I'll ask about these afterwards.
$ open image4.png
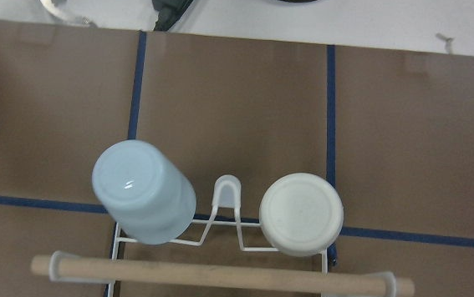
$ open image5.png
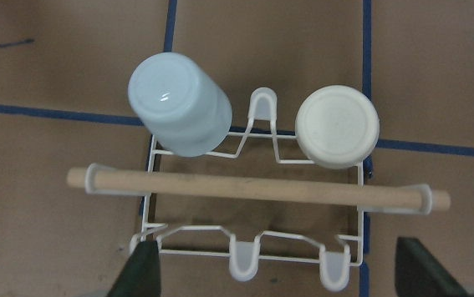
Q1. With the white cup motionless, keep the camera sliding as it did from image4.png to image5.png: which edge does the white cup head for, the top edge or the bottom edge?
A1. the top edge

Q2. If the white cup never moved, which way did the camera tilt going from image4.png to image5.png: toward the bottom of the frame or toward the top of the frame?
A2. toward the bottom of the frame

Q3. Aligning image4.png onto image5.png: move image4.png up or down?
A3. up

